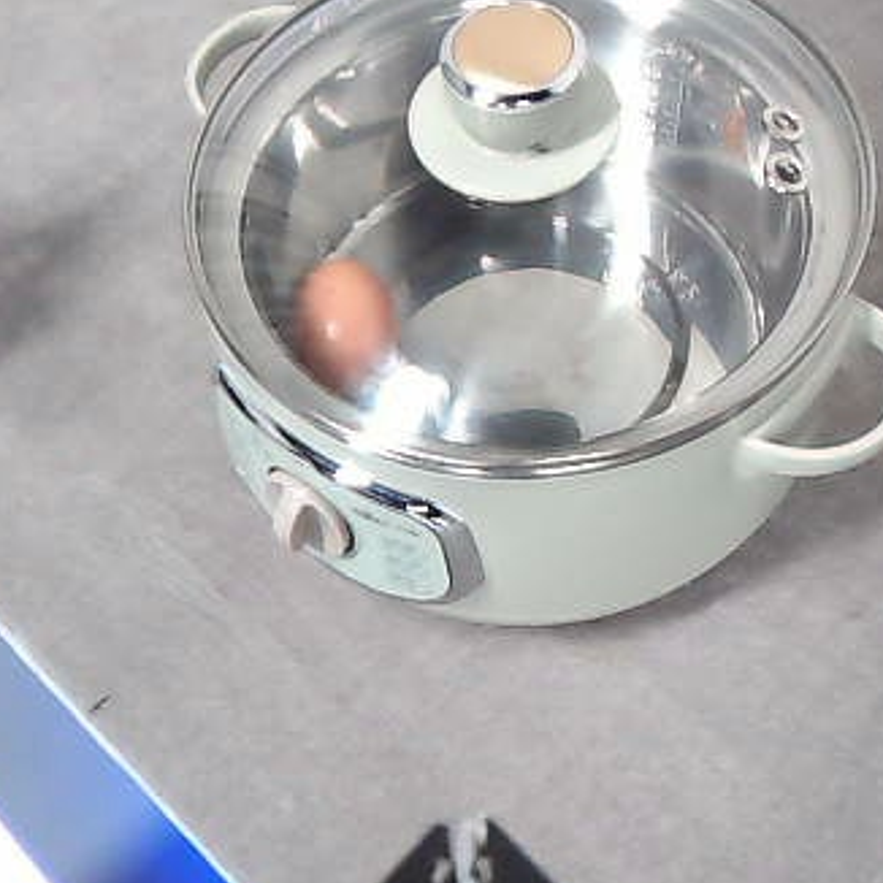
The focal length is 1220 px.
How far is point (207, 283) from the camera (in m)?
0.425
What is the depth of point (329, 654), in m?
0.511
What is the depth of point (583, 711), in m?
0.494
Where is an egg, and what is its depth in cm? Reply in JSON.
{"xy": [345, 304], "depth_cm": 48.3}
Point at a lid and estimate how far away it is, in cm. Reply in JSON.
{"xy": [404, 269], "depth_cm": 52.3}
